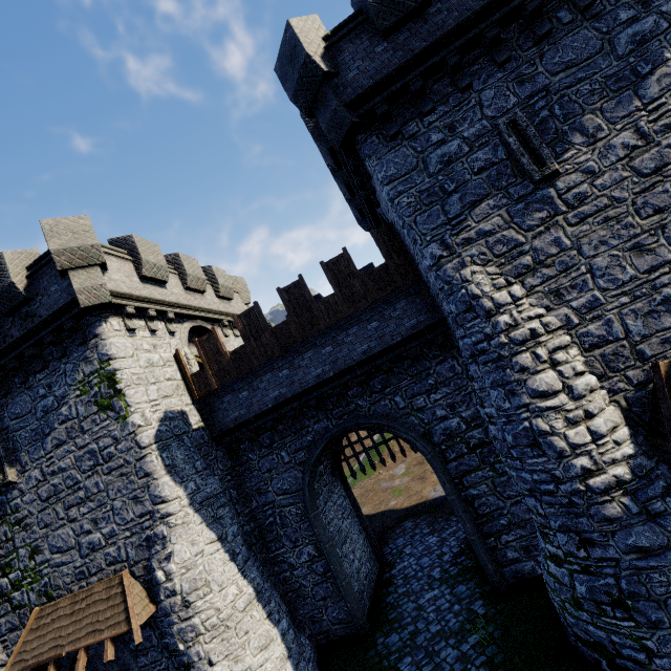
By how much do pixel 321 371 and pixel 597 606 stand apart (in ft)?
29.5

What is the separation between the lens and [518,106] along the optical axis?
8172 millimetres

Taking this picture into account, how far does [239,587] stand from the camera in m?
10.3

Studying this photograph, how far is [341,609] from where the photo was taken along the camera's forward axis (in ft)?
39.6

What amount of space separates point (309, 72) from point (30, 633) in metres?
19.3

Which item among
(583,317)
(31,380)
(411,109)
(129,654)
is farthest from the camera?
(31,380)

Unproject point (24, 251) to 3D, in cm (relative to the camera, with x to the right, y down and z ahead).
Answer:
(-1116, -303, 1205)

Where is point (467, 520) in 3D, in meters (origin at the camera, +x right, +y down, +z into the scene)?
(4.27, 6.00, 10.88)

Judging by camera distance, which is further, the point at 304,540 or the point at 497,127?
the point at 304,540

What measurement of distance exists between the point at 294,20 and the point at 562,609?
16.2 meters

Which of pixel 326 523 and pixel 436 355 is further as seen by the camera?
pixel 326 523

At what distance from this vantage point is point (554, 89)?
7980mm

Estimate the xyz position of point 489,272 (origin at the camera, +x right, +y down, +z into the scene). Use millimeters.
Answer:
(3709, -1532, 8102)

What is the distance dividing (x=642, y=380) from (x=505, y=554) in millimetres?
7063

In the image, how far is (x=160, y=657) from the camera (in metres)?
10.2

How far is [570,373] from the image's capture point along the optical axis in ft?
24.2

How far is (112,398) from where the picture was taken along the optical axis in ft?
36.4

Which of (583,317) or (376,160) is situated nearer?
(583,317)

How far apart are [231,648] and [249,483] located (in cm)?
482

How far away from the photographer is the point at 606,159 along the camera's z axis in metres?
7.64

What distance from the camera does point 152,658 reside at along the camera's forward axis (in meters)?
10.3

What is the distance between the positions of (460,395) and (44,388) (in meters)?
14.6

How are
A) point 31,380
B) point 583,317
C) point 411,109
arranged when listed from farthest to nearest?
point 31,380 > point 411,109 > point 583,317
